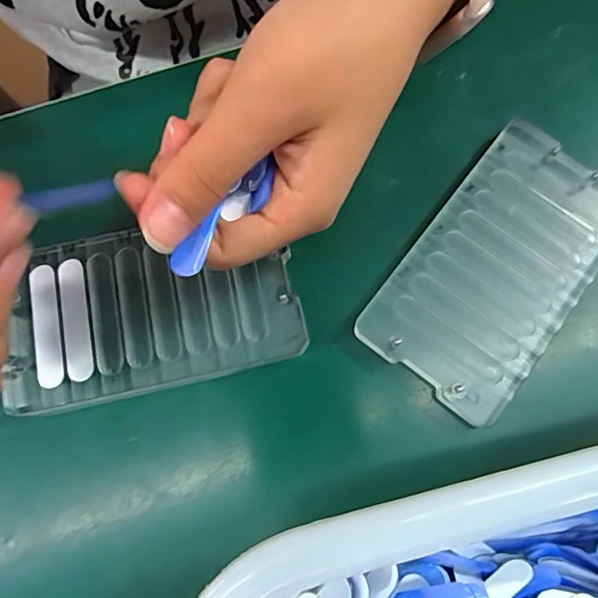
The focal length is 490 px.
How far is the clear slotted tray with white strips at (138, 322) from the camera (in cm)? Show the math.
Edge pixels: (2, 374), (302, 308)
Real size: about 13.1 cm
Apparent size = sqrt((302 - 2)^2 + (374 - 308)^2) = 307 px
Distance = focal length * real size / apparent size = 490 * 13.1 / 307 = 20.9 cm
